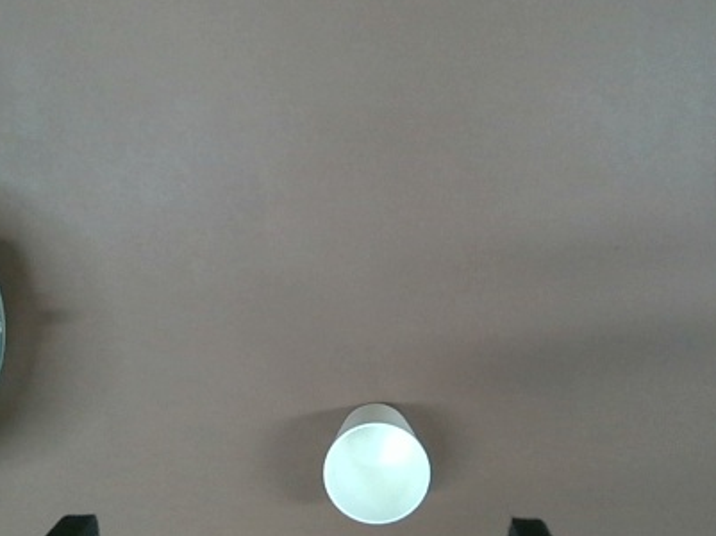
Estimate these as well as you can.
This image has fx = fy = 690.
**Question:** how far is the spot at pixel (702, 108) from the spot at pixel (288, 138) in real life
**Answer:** 33.0 cm.

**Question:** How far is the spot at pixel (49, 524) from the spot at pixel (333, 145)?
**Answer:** 40.0 cm.

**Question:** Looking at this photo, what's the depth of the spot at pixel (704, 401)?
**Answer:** 58.0 cm.

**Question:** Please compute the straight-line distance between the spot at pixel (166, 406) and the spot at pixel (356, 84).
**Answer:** 30.4 cm.

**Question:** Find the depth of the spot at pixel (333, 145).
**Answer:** 55.3 cm.

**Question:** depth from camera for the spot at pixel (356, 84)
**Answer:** 54.9 cm.

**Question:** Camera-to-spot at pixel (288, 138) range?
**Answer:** 55.2 cm.

